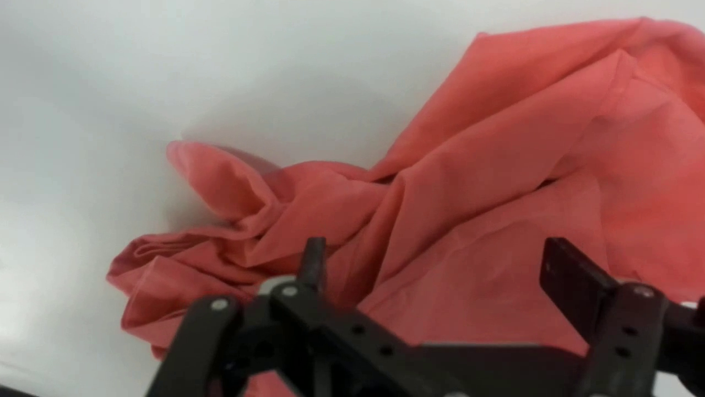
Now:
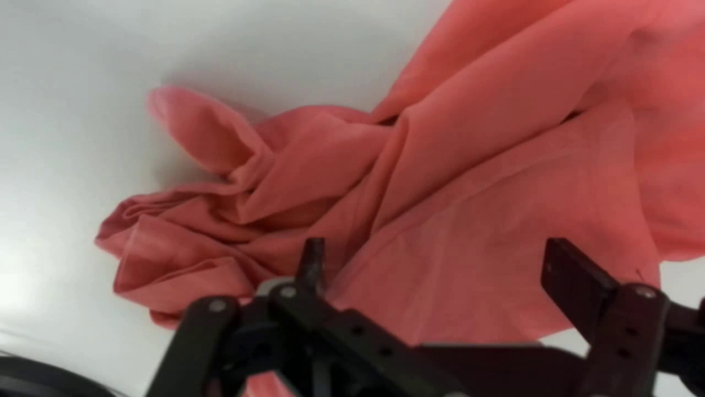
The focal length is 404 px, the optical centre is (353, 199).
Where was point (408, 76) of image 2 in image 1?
[403, 143]
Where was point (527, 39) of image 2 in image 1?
[505, 119]
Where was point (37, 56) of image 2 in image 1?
[72, 111]
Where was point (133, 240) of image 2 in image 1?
[145, 278]
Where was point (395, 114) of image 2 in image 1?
[391, 174]
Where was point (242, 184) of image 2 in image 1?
[251, 231]
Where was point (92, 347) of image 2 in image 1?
[85, 380]
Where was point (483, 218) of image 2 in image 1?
[467, 270]
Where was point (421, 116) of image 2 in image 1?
[415, 177]
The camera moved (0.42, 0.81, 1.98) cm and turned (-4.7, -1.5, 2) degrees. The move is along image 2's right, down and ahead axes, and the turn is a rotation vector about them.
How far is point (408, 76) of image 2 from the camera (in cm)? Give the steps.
In image 1: (403, 143)
Lens distortion: small
Corrected for the turn = (403, 143) rotated by (4.7, 1.5, -2) degrees = (412, 107)
Shift in y = 107 - 76 = 31 px
Pixels from centre = 107 - 199 = -92 px
Depth = (focal length * move down - pixels from centre * move ahead) / shift = (404 * 0.81 - (-92) * 1.98) / 31 = (327.24 - (-182.16)) / 31 = 509.4 / 31 = 16.4 cm
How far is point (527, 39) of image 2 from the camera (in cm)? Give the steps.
In image 1: (505, 119)
Lens distortion: small
Corrected for the turn = (505, 119) rotated by (4.7, 1.5, -2) degrees = (517, 77)
Shift in y = 77 - 39 = 38 px
Pixels from centre = 77 - 199 = -122 px
Depth = (focal length * move down - pixels from centre * move ahead) / shift = (404 * 0.81 - (-122) * 1.98) / 38 = (327.24 - (-241.56)) / 38 = 568.8 / 38 = 15.0 cm
